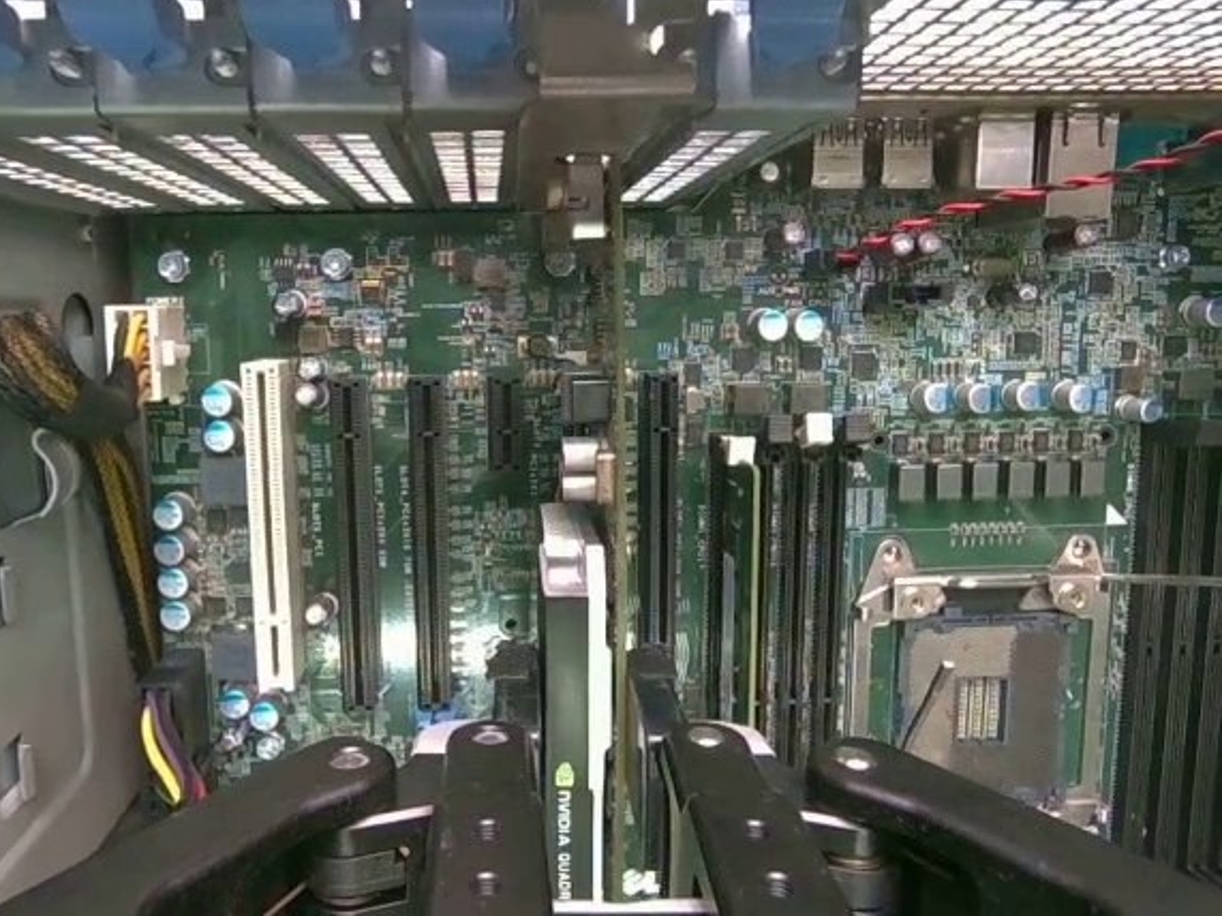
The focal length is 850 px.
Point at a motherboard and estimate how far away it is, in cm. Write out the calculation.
Pixel: (872, 435)
Edges: (153, 489), (1137, 505)
Span in the image = √((1137 - 153)² + (505 - 489)²) = 984 px
Actual span ≈ 27.7 cm
Depth = focal length × actual span / span in the image = 850 × 27.7 / 984 = 23.9 cm
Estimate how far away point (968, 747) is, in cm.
24.4
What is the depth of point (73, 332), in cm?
20.5
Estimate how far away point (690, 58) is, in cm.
11.4
